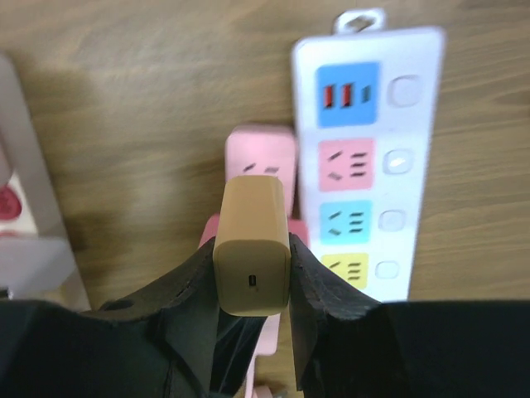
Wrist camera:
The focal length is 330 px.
(1) How wide should I open the fingers to get around the plug? (in cm) Just the number.
Solution: 2.5
(2) What's the biggest dimension of the plug? (in cm) Just the number.
Solution: 5.8
(3) For the plug and the white strip at (x=364, y=166), whose distance to the camera is larger?
Solution: white strip
(4) Guess how far the pink strip at (x=261, y=149) is from the lens. (in cm) Just the number.
Solution: 20.1
